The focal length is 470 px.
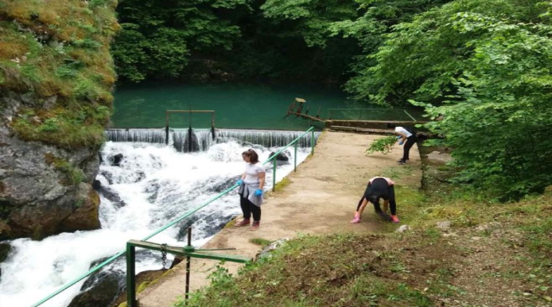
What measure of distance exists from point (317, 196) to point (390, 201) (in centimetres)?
211

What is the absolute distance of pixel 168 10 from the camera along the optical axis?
1265 inches

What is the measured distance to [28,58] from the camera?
13.0 m

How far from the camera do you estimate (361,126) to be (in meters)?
18.6

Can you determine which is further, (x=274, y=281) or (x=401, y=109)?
(x=401, y=109)

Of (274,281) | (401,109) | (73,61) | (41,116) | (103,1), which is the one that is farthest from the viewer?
(401,109)

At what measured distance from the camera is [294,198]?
10289 millimetres

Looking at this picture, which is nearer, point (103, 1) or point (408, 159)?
point (408, 159)

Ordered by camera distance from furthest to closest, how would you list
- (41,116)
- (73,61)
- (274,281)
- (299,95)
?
(299,95)
(73,61)
(41,116)
(274,281)

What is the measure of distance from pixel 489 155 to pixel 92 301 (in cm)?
811

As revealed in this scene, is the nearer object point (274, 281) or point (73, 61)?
point (274, 281)

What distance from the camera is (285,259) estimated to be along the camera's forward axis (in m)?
5.32

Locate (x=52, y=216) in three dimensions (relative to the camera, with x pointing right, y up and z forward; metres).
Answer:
(-5.47, -1.55, 11.58)

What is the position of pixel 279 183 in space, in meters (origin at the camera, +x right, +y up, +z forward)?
(0.07, -0.71, 11.39)

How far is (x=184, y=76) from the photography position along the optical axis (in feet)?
119

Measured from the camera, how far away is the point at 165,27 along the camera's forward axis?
3191 centimetres

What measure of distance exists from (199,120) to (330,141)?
31.5 feet

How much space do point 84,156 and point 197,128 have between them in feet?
25.3

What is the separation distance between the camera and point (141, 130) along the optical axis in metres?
18.9

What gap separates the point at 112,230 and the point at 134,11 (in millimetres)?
22044

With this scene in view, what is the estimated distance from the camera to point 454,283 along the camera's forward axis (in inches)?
189

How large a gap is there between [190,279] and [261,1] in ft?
106

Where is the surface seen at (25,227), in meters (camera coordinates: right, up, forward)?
(-5.95, -1.76, 11.29)
